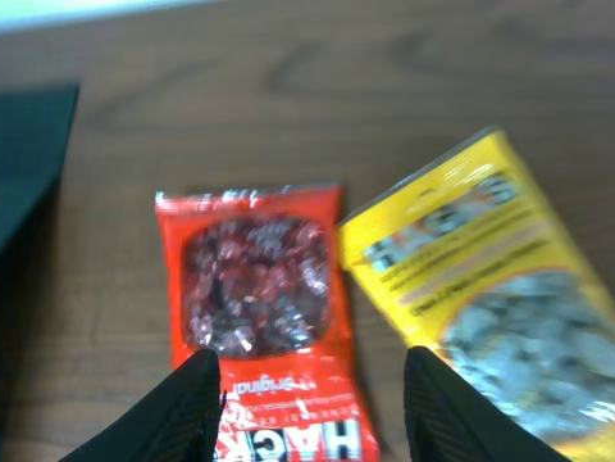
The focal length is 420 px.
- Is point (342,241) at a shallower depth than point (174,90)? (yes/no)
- Yes
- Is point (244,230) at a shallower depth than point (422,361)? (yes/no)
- No
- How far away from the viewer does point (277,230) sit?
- Approximately 23 centimetres.
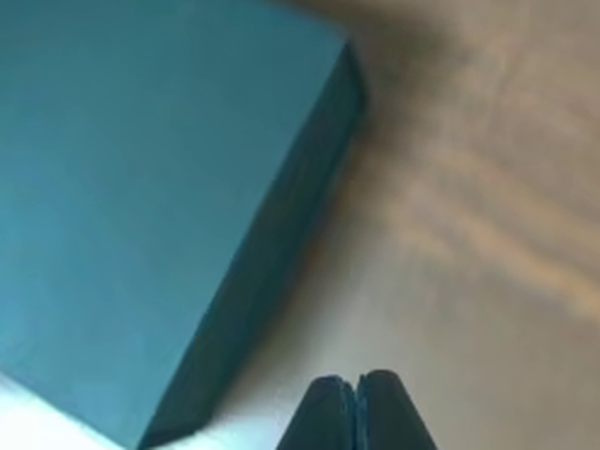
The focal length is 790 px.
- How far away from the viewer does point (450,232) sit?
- Approximately 37 centimetres.
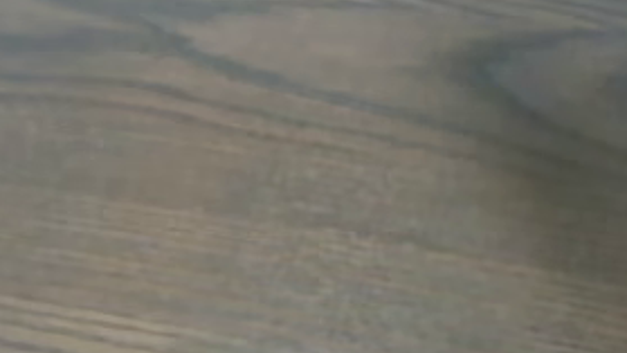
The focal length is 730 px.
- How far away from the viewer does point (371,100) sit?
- Approximately 42 centimetres.
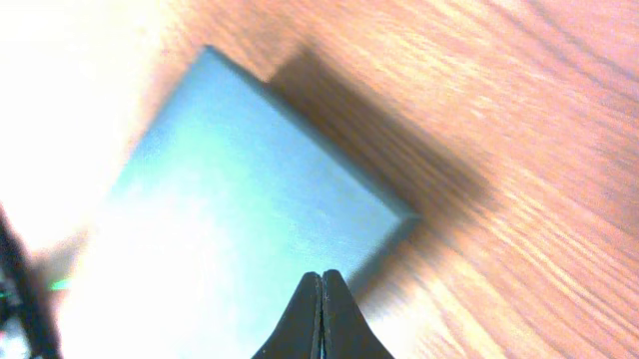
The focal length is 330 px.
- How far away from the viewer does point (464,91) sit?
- Approximately 25 centimetres.
